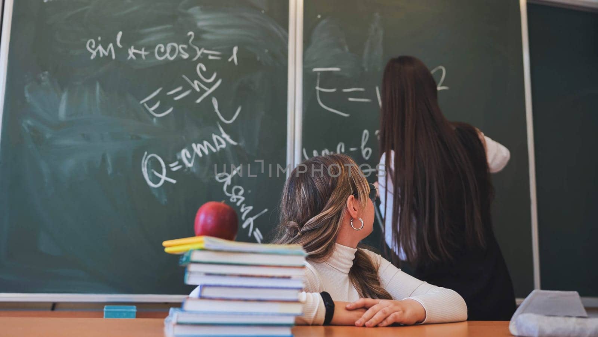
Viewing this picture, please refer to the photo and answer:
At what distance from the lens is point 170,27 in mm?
2014

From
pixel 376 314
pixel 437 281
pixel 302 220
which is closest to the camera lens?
pixel 376 314

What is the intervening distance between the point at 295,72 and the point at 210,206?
144 cm

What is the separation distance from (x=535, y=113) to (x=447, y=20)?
23.7 inches

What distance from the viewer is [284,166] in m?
2.01

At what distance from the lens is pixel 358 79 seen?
213 cm

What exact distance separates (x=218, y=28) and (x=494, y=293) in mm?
1506

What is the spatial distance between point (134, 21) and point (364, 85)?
1.01 meters

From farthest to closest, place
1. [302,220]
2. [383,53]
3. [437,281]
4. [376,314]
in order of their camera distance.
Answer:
[383,53] → [437,281] → [302,220] → [376,314]

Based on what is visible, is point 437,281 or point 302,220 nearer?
point 302,220

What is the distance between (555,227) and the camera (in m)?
2.22

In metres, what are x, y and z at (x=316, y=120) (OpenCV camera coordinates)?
(0.07, -0.20, 2.06)

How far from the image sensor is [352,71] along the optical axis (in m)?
2.13

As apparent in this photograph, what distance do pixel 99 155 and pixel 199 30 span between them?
2.16ft

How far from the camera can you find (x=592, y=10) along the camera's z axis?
7.97 ft

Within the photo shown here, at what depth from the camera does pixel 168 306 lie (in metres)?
1.90

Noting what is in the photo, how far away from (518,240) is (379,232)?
2.16 feet

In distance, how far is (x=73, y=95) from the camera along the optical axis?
6.26ft

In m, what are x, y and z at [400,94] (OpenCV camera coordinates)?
(0.43, -0.31, 2.03)

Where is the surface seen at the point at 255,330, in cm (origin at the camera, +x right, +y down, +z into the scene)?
(-6, 23, 69)

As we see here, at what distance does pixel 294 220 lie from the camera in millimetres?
1315

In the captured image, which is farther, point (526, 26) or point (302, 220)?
point (526, 26)
